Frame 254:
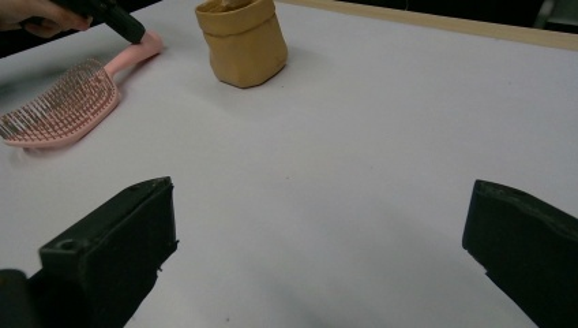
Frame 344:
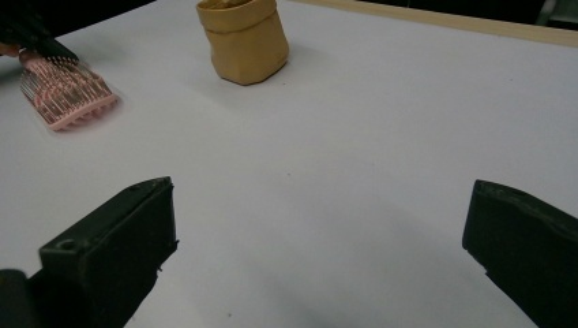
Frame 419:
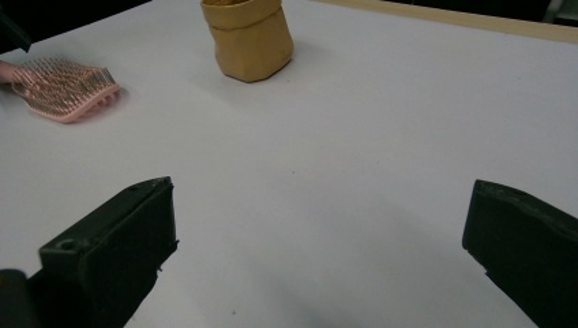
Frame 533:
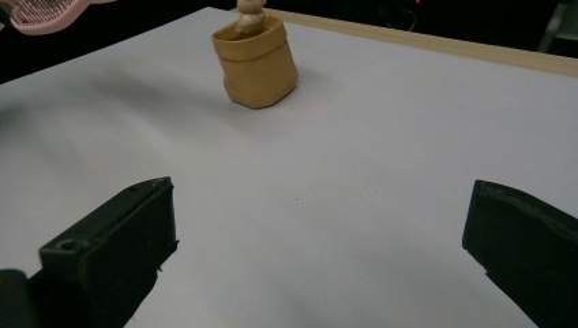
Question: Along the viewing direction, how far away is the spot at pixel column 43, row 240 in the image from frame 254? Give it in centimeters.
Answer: 20.9 cm

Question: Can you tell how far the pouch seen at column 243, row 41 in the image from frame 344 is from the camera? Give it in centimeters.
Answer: 28.1 cm

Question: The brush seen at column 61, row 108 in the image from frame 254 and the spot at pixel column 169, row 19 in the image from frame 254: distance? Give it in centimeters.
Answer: 28.9 cm

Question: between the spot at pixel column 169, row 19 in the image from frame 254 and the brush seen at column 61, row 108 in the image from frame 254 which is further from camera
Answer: the spot at pixel column 169, row 19 in the image from frame 254

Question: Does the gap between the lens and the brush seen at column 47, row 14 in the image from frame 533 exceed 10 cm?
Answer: yes

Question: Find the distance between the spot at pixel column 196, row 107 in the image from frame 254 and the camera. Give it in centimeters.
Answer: 30.3 cm

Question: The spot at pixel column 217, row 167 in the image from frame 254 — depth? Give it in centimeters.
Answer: 23.6 cm

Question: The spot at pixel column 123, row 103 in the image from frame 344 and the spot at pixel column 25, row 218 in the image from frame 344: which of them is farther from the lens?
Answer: the spot at pixel column 123, row 103 in the image from frame 344

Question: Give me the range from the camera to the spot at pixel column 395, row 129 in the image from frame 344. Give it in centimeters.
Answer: 23.6 cm

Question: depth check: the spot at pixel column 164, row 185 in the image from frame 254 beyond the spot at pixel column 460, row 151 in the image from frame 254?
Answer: no

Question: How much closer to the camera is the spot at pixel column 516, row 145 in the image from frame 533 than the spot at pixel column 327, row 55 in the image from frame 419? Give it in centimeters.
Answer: 9.9 cm

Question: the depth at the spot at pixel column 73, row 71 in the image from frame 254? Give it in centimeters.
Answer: 34.0 cm

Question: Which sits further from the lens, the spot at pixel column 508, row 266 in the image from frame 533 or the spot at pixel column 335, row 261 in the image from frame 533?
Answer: the spot at pixel column 335, row 261 in the image from frame 533

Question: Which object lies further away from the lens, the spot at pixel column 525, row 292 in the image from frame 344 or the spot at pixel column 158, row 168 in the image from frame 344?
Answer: the spot at pixel column 158, row 168 in the image from frame 344

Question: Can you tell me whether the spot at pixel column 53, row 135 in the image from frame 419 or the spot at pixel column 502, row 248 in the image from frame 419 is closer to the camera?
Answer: the spot at pixel column 502, row 248 in the image from frame 419

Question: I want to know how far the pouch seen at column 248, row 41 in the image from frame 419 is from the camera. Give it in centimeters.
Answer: 28.1 cm

